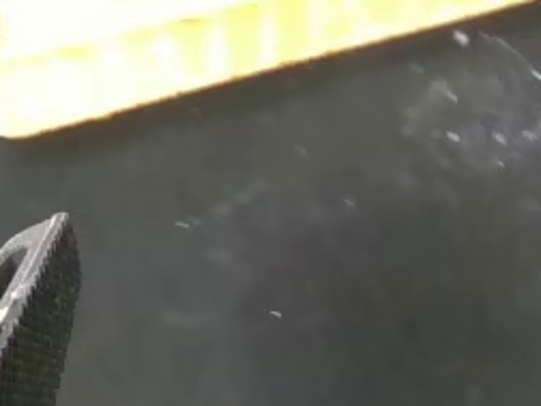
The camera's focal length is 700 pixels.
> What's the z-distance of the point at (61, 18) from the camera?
It's 48.8 cm away.
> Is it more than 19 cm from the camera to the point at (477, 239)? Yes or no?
Yes.
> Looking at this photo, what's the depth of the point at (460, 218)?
Roughly 39.8 cm from the viewpoint.
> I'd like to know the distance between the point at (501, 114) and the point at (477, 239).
Just about 9.1 cm.
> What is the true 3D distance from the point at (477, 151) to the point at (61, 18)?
About 29.4 cm.
